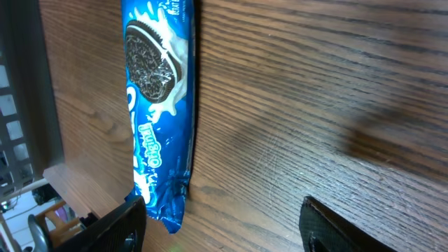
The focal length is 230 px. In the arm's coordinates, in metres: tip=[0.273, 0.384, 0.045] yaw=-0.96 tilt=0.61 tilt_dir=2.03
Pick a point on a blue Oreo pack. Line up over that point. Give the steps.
Blue Oreo pack: pixel (157, 20)
Going straight down, the gripper lands at: (272, 158)
Offset right in the image ≈ -0.062 m
Offset up in the image ≈ 0.076 m
Image right, in the arm's axes = (cos(yaw), sin(yaw)) = (cos(-0.96), sin(-0.96)) = (0.574, -0.819)
Image up, in the arm's axes = (-sin(yaw), cos(yaw)) = (0.819, 0.574)
Move = offset right * image right + offset up * image up = -0.062 * (0.574, -0.819) + 0.076 * (0.819, 0.574) = (0.027, 0.094) m
Goal = tip + move = (0.273, 0.384) + (0.027, 0.094) = (0.300, 0.478) m
Distance to move = sqrt(0.027^2 + 0.094^2) = 0.098 m
Lined up before moving (within 0.02 m)? 0.098 >= 0.02, so no
